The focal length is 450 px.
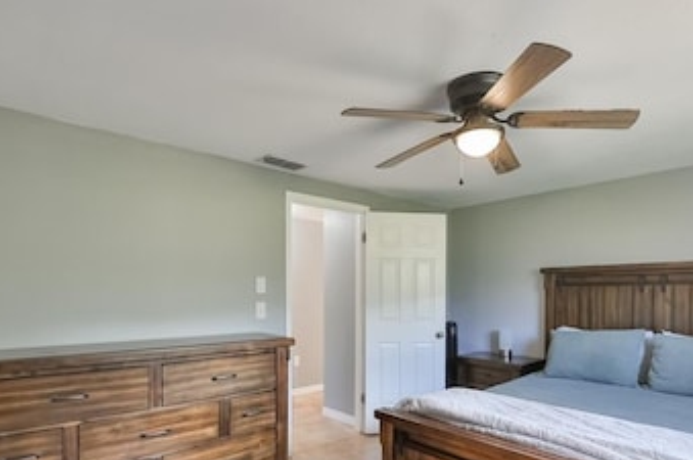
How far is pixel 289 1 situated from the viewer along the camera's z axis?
5.32ft

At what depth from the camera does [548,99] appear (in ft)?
7.29

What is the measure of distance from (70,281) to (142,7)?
1.67 metres

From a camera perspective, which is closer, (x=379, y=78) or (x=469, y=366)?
(x=379, y=78)

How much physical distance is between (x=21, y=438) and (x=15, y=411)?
0.13m

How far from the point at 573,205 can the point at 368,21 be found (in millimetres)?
2953

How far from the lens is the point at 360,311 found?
13.2 feet

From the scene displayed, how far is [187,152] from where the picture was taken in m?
3.21

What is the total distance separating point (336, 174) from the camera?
373cm

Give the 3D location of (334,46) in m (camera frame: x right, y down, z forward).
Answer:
(-0.03, -0.68, 1.87)

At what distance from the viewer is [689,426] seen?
196cm

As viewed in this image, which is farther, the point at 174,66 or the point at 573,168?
the point at 573,168

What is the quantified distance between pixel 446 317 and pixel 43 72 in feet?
12.2

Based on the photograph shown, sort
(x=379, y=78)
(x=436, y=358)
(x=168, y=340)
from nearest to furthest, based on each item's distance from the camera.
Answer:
(x=379, y=78) < (x=168, y=340) < (x=436, y=358)

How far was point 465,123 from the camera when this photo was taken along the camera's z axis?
2.02 metres

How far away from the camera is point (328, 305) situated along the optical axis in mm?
4653

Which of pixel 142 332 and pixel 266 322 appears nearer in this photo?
pixel 142 332

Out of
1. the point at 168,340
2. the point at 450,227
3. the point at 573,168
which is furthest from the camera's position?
the point at 450,227

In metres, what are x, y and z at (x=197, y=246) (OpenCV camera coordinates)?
(-1.01, 0.15, 3.16)

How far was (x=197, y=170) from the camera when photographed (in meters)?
3.23

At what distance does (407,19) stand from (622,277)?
2.88m

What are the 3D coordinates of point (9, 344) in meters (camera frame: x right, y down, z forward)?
(-1.79, 0.64, 2.43)

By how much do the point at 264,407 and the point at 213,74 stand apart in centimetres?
190
